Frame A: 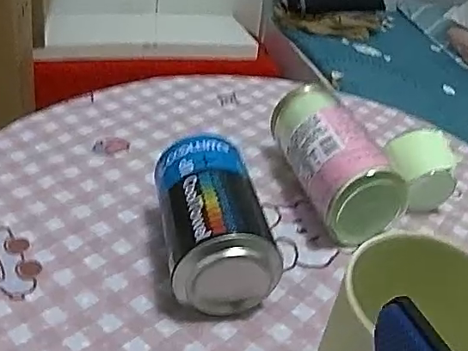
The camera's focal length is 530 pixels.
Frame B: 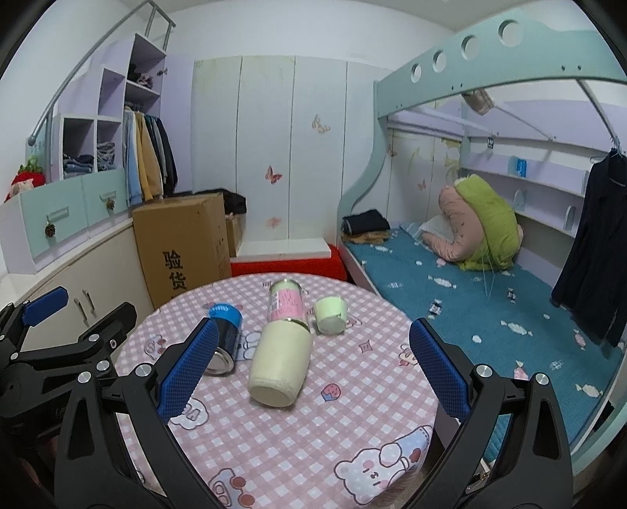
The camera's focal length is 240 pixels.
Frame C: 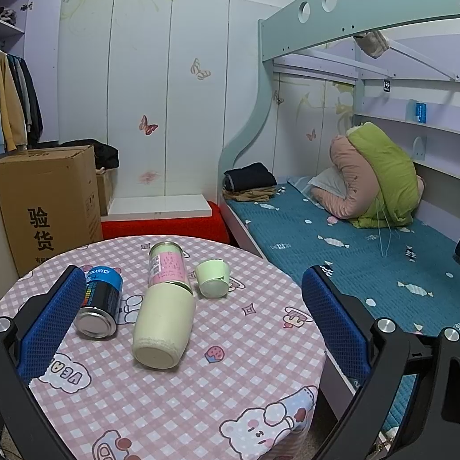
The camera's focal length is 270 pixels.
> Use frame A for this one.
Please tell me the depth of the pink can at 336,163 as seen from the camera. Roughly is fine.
36 cm from the camera.
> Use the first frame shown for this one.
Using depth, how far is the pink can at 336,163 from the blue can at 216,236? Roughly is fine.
Around 13 cm, point to point.
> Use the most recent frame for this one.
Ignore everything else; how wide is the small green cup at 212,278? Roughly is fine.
Somewhere near 6 cm.
